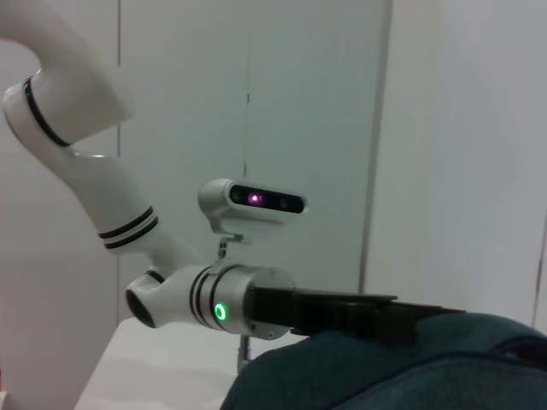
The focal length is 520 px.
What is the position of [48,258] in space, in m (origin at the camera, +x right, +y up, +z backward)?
(-0.715, -0.159, -1.614)

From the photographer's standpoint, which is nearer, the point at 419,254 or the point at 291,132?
the point at 419,254

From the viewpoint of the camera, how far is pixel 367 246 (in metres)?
1.475

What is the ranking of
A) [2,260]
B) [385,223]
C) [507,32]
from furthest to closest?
1. [2,260]
2. [385,223]
3. [507,32]

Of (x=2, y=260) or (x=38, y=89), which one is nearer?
(x=38, y=89)

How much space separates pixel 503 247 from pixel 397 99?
0.582 metres

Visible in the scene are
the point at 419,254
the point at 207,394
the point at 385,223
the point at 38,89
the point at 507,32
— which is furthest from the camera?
the point at 385,223

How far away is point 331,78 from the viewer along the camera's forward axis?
1.415m

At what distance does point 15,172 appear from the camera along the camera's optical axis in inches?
61.46

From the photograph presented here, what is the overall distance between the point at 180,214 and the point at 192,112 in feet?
0.988

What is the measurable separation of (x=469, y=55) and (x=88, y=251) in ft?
4.025

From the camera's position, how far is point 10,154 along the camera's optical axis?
155.0cm

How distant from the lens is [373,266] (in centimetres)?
140.3

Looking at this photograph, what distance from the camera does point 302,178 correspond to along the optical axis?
1473mm

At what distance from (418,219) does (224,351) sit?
22.46 inches

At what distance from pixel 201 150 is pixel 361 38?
1.751ft

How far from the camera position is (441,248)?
996 mm

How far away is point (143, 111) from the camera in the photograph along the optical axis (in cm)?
144.2

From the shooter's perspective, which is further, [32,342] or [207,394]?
[32,342]

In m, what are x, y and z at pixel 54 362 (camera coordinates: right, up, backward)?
(-0.724, -0.500, -1.679)

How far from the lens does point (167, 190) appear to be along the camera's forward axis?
4.924 ft

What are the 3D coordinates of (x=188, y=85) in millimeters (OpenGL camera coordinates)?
(-249, 332, -1419)

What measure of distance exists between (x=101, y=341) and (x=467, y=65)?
1.353 m
